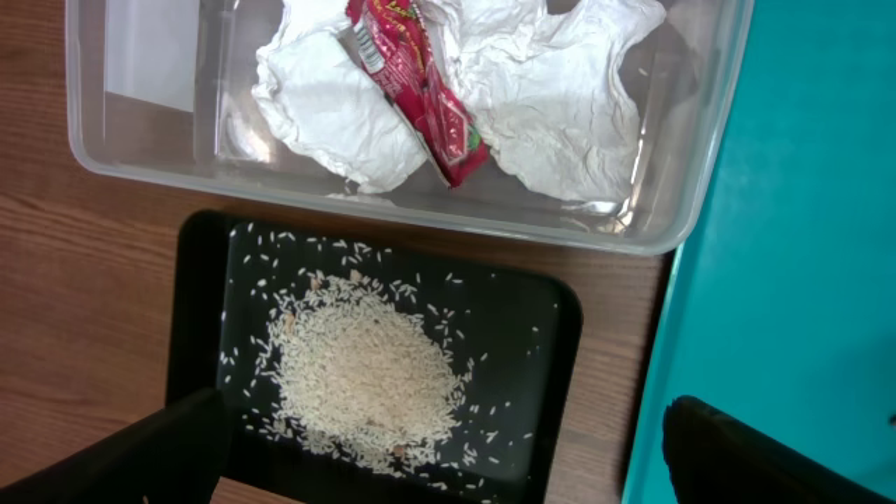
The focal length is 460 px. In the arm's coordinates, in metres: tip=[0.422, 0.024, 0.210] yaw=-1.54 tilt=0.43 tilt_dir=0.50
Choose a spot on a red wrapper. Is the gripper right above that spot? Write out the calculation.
Red wrapper: pixel (389, 32)
Where the gripper would land: (511, 280)
Offset right in the image ≈ -0.071 m
Offset up in the image ≈ 0.149 m
Image right, in the arm's axes = (cos(yaw), sin(yaw)) = (cos(-1.54), sin(-1.54)) = (0.031, -1.000)
Image up, in the arm's axes = (-sin(yaw), cos(yaw)) = (1.000, 0.031)
Move = offset right × image right + offset up × image up = -0.071 × (0.031, -1.000) + 0.149 × (1.000, 0.031) = (0.147, 0.076) m
Goal = tip + move = (0.422, 0.024) + (0.147, 0.076) = (0.569, 0.100) m
Length of the move = √(0.147² + 0.076²) = 0.165 m
Lined up (within 0.02 m)? 0.165 ≥ 0.02, so no
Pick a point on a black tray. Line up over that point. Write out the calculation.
Black tray: pixel (514, 301)
Where the gripper would land: (511, 280)
Offset right in the image ≈ 0.003 m
Offset up in the image ≈ -0.014 m
Image right, in the arm's axes = (cos(yaw), sin(yaw)) = (cos(-1.54), sin(-1.54)) = (0.031, -1.000)
Image up, in the arm's axes = (-sin(yaw), cos(yaw)) = (1.000, 0.031)
Move = offset right × image right + offset up × image up = 0.003 × (0.031, -1.000) + (-0.014) × (1.000, 0.031) = (-0.014, -0.003) m
Goal = tip + move = (0.422, 0.024) + (-0.014, -0.003) = (0.408, 0.021) m
Length of the move = √((-0.014)² + (-0.003)²) = 0.014 m
Already lined up (within 0.02 m)? 0.014 < 0.02, so yes
